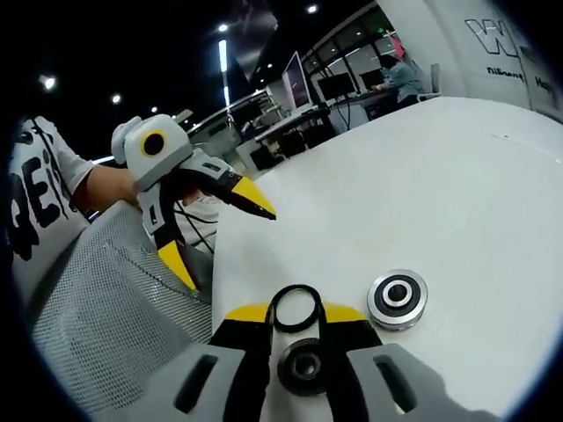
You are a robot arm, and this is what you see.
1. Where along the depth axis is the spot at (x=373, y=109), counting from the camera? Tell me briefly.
1.63 m from the camera.
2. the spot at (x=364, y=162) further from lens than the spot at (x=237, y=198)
yep
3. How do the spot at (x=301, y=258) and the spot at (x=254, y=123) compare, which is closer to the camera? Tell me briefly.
The spot at (x=301, y=258) is nearer the lens.
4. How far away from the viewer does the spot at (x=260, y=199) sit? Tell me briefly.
About 0.16 m.
